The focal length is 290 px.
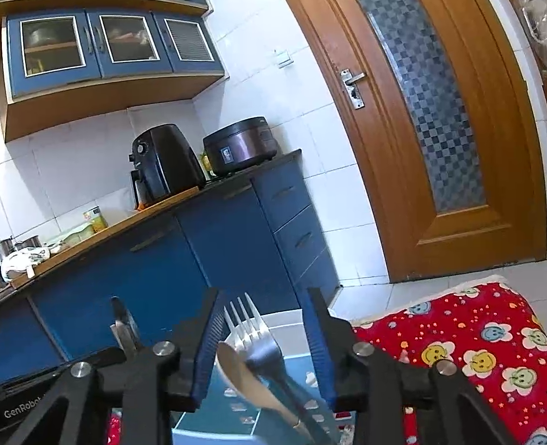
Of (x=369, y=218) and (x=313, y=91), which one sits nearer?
(x=313, y=91)

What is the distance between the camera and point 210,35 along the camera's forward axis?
1.318 meters

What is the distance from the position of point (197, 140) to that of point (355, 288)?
121.9 cm

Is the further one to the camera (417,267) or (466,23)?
(417,267)

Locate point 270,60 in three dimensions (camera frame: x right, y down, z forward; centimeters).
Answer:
(-0.7, -79.6, 124.2)

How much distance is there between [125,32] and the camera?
35.00 inches

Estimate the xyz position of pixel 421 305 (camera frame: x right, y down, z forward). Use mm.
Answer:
(193, 107, 322)

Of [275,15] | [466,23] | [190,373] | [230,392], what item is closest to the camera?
[190,373]

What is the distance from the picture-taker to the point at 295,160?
1369 millimetres

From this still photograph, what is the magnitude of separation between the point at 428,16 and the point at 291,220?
43.20 inches

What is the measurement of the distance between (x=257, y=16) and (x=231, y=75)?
35.6 centimetres

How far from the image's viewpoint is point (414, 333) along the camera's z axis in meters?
0.294

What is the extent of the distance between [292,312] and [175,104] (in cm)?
148.0

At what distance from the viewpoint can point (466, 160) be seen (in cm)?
97.5

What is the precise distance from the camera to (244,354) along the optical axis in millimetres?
172

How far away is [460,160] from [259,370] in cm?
120.1

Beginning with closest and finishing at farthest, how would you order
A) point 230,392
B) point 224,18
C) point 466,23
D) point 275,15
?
point 230,392
point 466,23
point 275,15
point 224,18

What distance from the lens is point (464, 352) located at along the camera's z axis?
9.14 inches

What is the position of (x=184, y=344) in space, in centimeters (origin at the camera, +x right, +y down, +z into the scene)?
(-2.8, 3.9, 8.3)

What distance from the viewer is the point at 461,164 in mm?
995

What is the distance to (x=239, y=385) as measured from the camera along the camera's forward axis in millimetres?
152

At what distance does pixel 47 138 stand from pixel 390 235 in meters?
1.597

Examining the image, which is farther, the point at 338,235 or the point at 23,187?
the point at 338,235
